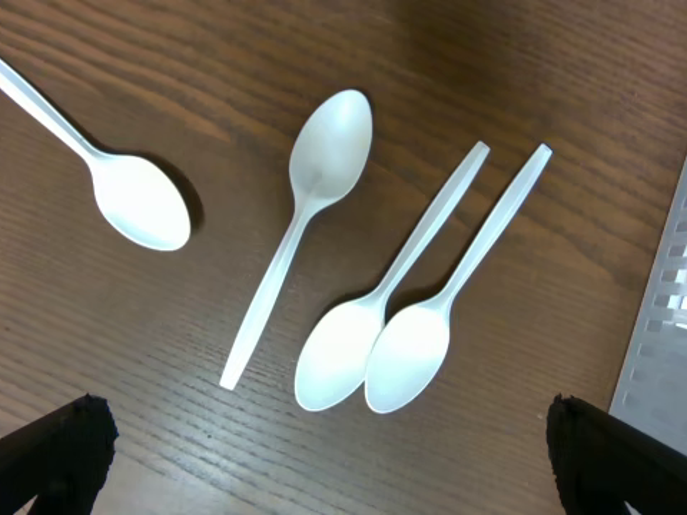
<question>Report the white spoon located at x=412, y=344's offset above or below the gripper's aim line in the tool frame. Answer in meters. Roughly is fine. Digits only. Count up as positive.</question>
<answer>-0.07</answer>
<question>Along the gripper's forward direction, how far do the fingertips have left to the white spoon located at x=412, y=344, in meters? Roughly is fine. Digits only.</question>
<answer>0.12</answer>
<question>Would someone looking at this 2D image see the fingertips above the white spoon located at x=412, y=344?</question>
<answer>no</answer>
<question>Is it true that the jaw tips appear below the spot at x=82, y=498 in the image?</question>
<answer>no</answer>
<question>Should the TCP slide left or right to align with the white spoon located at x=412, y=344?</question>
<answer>right</answer>
